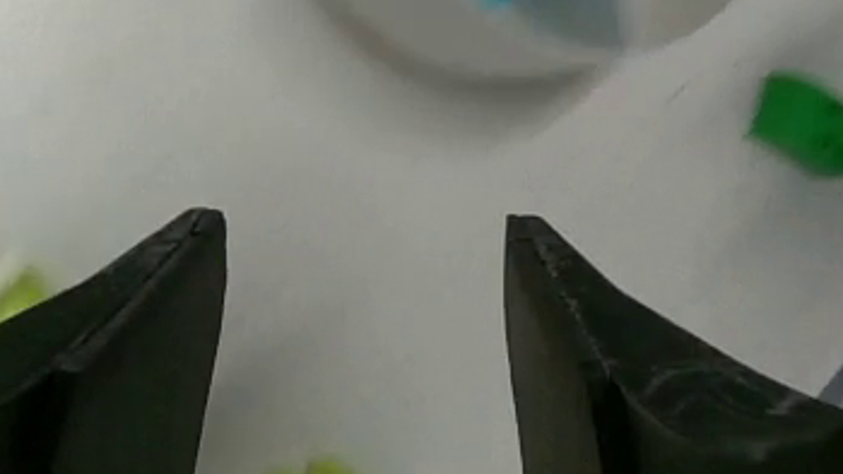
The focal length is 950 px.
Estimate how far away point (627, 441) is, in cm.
7.1
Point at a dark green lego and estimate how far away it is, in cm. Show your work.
Pixel: (803, 121)
Edges: (790, 158), (830, 92)
Apparent span = √((830 − 790)² + (158 − 92)²) = 77 px
Actual span ≈ 3.4 cm
Depth = focal length × actual span ÷ apparent span = 950 × 3.4 ÷ 77 = 41.9 cm
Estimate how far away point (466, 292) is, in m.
0.356
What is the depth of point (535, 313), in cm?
11.3
